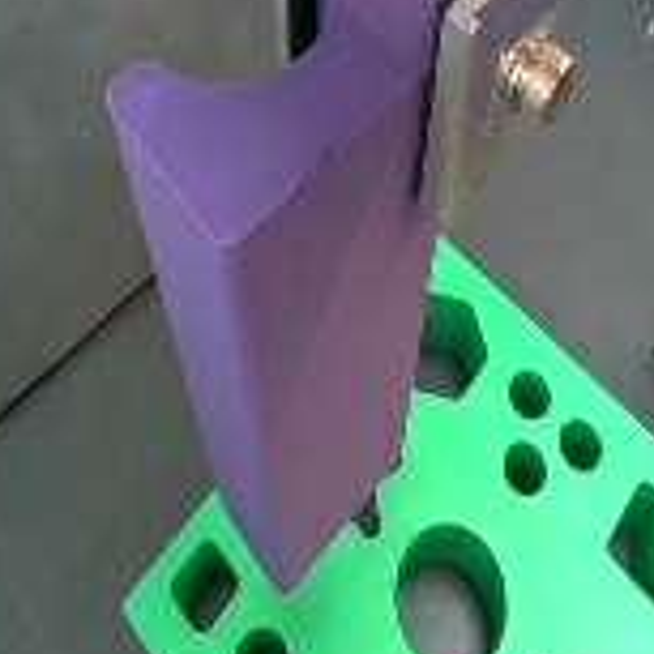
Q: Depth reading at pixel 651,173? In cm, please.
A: Somewhere near 47.4 cm.
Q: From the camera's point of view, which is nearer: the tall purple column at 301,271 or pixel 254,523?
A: The tall purple column at 301,271 is nearer the lens.
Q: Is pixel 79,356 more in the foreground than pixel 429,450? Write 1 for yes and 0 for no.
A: 0
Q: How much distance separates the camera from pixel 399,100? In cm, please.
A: Close to 12.5 cm.
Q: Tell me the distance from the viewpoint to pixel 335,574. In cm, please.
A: Maybe 32.9 cm.
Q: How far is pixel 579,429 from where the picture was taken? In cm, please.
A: Close to 35.9 cm.
